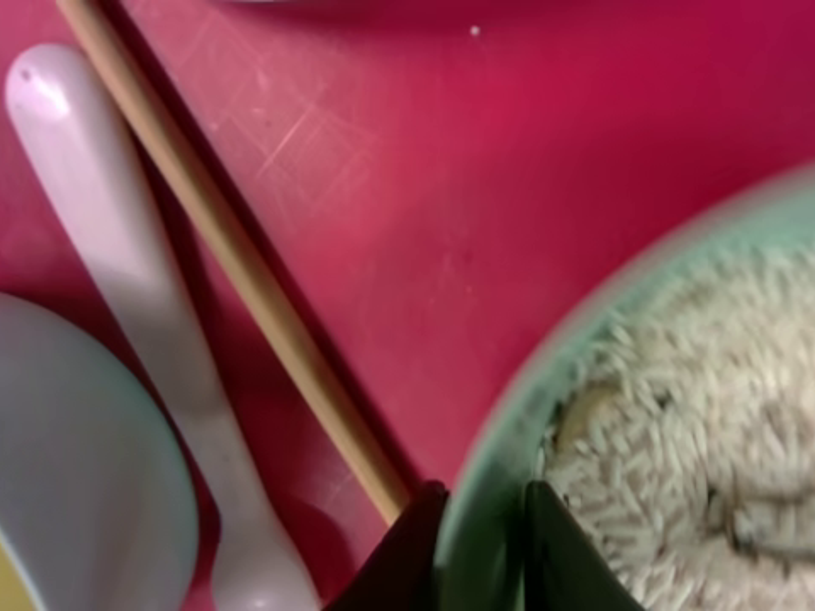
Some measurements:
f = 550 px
In its own frame, the gripper should go toward the thin wooden chopstick @ (163, 141) by 6.1 centimeters to the left and 5.6 centimeters up.
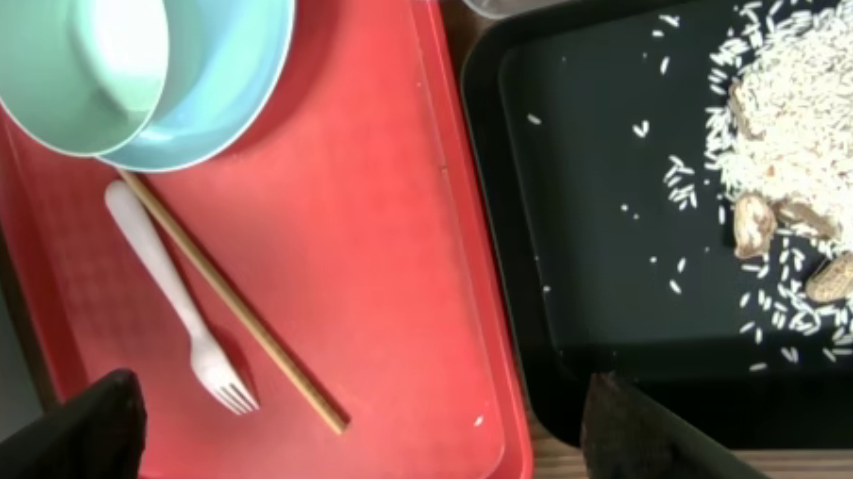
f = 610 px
In its own frame, the gripper should go toward the black tray @ (563, 65) by 8.6 centimeters to the right and 0.5 centimeters up.
